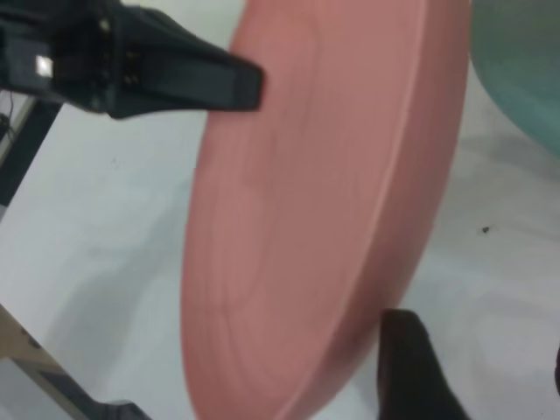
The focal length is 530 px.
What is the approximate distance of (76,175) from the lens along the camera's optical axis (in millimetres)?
714

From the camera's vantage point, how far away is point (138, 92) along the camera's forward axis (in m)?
0.25

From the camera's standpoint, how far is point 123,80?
0.24 metres

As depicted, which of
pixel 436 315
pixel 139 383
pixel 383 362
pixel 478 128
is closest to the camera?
pixel 383 362

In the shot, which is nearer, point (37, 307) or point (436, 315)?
point (436, 315)

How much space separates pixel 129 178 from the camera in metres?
0.63

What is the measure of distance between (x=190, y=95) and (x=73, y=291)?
16.99 inches

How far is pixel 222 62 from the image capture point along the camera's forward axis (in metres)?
0.25

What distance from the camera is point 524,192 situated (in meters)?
0.35

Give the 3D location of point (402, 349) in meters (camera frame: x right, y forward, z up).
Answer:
(0.024, 0.103, -0.026)

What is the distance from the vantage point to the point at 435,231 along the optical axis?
1.245 feet

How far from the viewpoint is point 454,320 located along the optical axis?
346 millimetres

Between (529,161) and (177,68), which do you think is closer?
(177,68)

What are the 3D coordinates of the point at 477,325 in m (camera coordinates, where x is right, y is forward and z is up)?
(0.126, 0.337, -0.069)

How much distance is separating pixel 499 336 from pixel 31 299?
1.805ft

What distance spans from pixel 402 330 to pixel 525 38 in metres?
0.20

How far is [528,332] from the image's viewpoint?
318 millimetres

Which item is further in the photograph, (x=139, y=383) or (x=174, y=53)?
(x=139, y=383)

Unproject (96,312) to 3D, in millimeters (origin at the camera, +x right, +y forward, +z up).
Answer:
(-191, 571, -105)

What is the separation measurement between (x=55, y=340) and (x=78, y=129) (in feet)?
1.03

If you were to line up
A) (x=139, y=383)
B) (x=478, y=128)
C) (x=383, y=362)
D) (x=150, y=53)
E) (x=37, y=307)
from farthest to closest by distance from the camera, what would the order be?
(x=37, y=307) → (x=139, y=383) → (x=478, y=128) → (x=150, y=53) → (x=383, y=362)

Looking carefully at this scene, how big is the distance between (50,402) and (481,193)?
1.15 m

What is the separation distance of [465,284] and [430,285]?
0.02 meters
